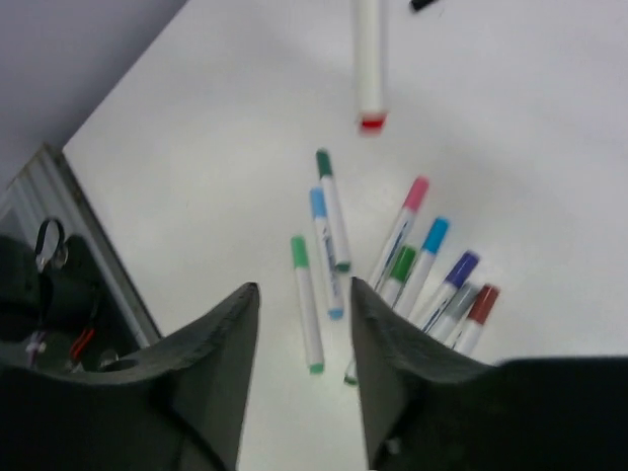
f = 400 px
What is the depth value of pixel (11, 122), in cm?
Close to 55.1 cm.
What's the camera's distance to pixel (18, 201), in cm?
Its depth is about 58.5 cm.
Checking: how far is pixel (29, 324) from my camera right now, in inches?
The depth is 14.9 in.
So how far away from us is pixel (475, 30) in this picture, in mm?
362 mm from the camera.
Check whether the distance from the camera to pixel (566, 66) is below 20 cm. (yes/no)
No
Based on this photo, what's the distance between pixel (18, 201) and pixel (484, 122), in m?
I get 0.631 m.
